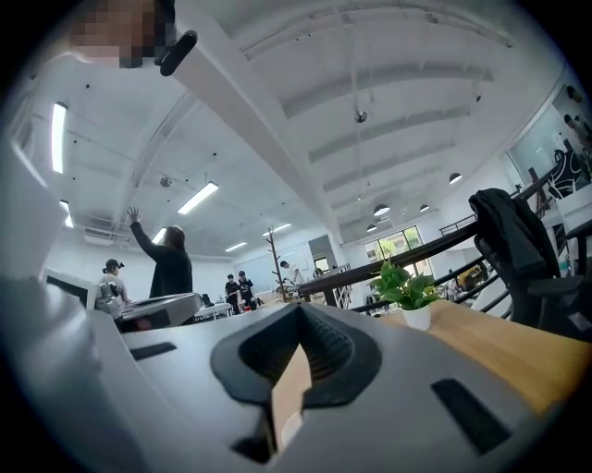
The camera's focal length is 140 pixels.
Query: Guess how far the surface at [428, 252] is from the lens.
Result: Close to 61.6 cm.
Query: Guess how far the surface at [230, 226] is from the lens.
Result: Close to 562.1 cm.
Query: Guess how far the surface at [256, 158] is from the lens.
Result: Close to 289.6 cm.
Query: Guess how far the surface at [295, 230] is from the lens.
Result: Close to 630.1 cm.
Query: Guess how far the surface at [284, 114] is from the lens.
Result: Close to 199.7 cm.
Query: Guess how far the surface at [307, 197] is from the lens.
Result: Close to 213.6 cm.
